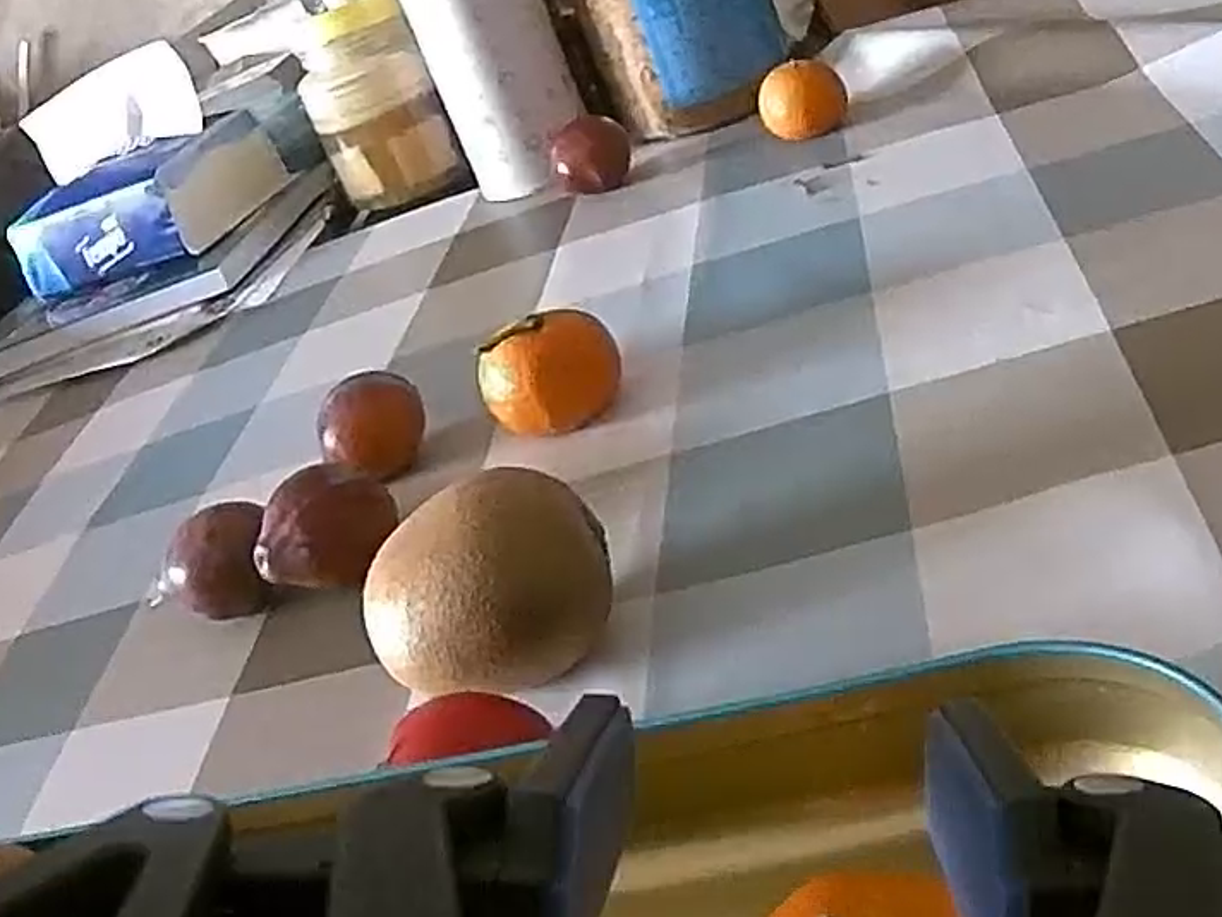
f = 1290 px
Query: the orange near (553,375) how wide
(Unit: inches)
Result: 1.7 inches
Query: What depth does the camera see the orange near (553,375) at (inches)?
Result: 14.9 inches
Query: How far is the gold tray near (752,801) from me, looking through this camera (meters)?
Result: 0.221 meters
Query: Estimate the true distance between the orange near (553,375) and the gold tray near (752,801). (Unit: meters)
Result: 0.187 meters
